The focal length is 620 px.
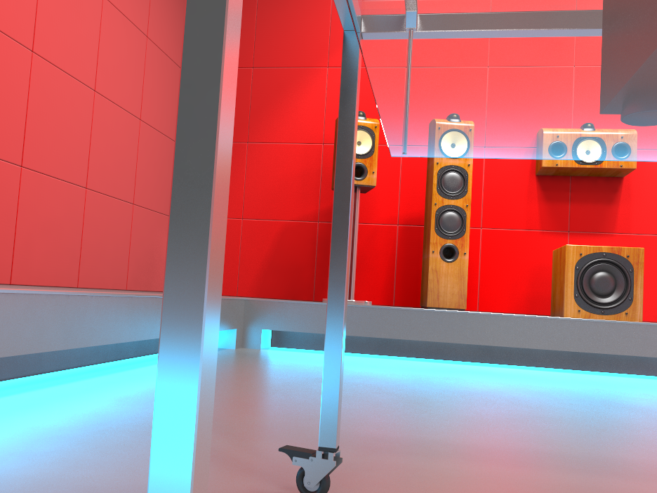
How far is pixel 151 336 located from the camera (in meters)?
2.11

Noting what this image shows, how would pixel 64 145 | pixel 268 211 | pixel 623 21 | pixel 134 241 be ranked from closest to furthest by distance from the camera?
1. pixel 623 21
2. pixel 64 145
3. pixel 134 241
4. pixel 268 211

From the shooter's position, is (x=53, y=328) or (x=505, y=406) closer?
(x=53, y=328)

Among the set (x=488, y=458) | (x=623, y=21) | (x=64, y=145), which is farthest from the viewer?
(x=64, y=145)

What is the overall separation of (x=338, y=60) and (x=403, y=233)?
1189 millimetres

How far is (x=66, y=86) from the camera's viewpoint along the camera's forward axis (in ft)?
9.56

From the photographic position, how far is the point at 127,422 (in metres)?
1.25

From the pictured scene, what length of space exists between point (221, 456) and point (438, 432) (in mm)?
525

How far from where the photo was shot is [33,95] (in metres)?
2.68

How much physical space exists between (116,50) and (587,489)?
3178 millimetres

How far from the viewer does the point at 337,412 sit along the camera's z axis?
0.83 metres

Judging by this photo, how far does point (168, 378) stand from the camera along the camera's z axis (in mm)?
326

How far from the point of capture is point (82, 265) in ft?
10.2

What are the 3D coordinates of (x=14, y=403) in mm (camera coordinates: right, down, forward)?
(-698, 349, 1372)

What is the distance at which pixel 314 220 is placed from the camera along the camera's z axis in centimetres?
393

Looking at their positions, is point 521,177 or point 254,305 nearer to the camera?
point 254,305

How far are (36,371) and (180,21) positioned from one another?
2972 mm

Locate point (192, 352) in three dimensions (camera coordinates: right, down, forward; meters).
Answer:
(-0.07, 0.06, 0.33)

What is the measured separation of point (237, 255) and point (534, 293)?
6.03 feet

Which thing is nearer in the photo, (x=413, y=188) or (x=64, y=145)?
(x=64, y=145)

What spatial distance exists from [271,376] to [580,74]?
1.72m

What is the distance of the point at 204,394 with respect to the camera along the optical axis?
33 cm

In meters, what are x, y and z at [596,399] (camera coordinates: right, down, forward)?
(0.88, 0.50, 2.03)
